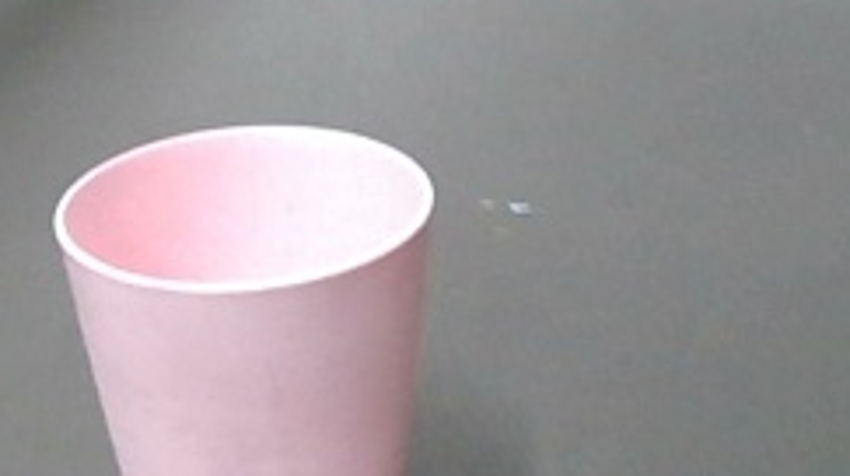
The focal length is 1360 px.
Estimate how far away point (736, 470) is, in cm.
31.8
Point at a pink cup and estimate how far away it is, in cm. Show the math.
Location: (260, 435)
Edge pixels: (92, 369), (414, 369)
Size in pixels = 414 - 92 = 322 px
Real size ≈ 6.4 cm
Depth = focal length × real size / size in pixels = 1360 × 6.4 / 322 = 27.0 cm
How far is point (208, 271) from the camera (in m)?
0.307
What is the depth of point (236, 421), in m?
0.255
